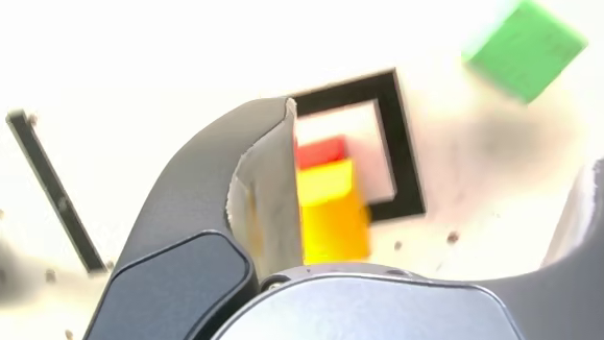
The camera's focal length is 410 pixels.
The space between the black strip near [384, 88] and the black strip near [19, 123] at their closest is 20.3 cm.
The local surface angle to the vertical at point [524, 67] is 89°.
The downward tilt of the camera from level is 65°.
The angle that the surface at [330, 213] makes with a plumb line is 75°.
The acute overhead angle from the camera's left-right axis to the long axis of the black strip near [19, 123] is 73°.
